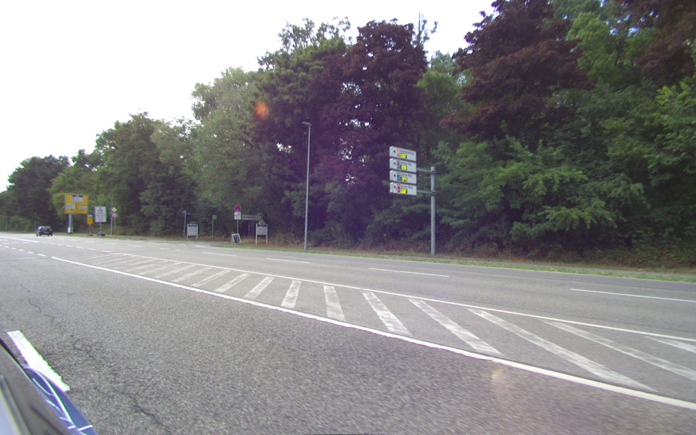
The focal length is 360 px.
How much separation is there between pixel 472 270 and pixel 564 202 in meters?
6.89

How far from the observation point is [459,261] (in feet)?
51.3

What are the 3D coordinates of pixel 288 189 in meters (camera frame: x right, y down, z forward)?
(-4.20, -2.00, 28.07)

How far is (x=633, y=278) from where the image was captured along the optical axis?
9927 mm

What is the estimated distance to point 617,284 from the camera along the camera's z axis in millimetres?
8910

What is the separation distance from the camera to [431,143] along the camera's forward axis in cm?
3164

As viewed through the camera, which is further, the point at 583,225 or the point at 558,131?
the point at 558,131

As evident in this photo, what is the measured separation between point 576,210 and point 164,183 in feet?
145

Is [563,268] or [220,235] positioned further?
[220,235]

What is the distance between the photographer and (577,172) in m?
14.4

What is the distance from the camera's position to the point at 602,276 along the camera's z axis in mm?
10215

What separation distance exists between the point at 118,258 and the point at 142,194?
4208 cm

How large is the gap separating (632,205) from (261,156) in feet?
77.8

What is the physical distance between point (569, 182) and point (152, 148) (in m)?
49.5

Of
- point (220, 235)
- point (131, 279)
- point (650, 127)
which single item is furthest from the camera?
point (220, 235)

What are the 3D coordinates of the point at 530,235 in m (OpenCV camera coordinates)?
(8.19, 0.79, 15.73)

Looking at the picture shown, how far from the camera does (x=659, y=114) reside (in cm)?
1387

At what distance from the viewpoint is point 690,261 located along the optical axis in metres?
13.2

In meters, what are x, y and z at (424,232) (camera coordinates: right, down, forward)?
(4.95, 0.94, 21.95)

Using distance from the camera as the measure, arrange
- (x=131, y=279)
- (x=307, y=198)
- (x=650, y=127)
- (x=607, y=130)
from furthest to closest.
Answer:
1. (x=307, y=198)
2. (x=607, y=130)
3. (x=650, y=127)
4. (x=131, y=279)

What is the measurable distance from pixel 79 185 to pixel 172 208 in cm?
4259

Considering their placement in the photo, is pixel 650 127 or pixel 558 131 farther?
pixel 558 131

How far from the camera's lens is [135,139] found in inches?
1836
